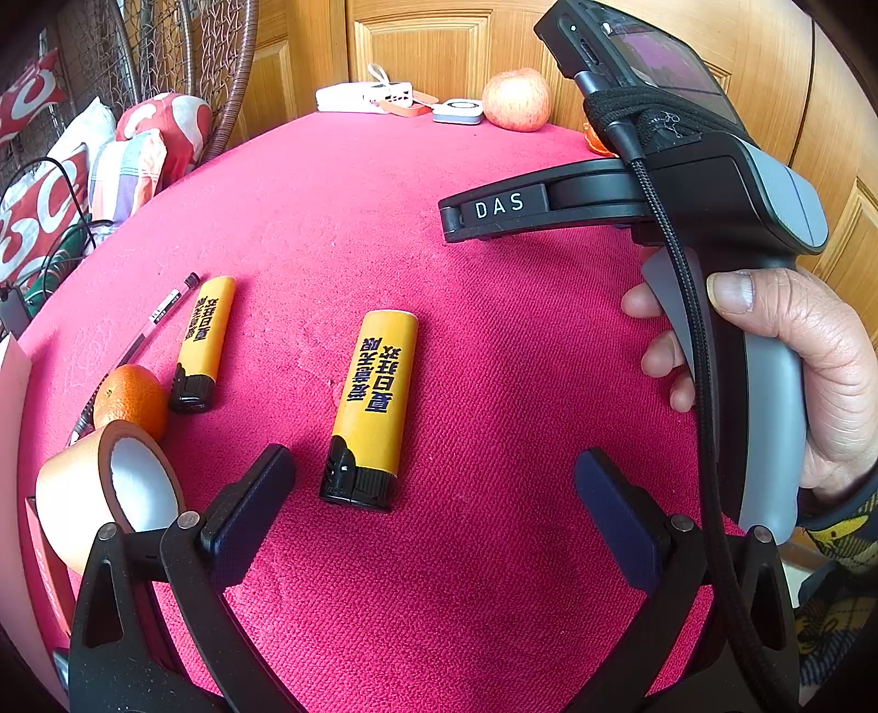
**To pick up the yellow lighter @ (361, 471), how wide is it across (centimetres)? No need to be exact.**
Somewhere near 2 cm.

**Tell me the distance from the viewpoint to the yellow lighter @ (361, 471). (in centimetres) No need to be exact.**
I'd say 10 cm.

